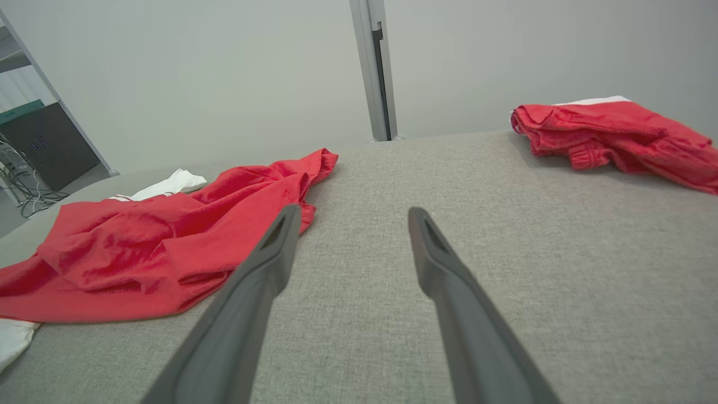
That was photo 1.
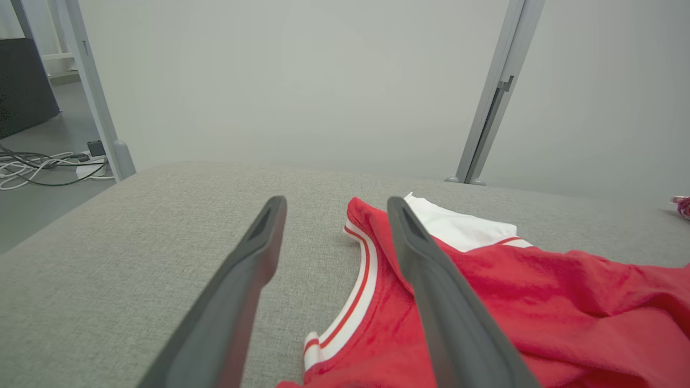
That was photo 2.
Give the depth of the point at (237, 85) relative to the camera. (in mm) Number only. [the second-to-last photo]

707

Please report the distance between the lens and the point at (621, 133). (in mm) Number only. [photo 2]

609

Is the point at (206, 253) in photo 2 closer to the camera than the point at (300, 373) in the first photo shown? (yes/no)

No.

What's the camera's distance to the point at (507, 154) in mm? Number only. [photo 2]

676

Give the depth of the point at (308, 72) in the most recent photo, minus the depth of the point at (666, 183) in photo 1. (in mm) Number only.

402

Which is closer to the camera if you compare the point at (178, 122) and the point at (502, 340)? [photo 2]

point at (502, 340)

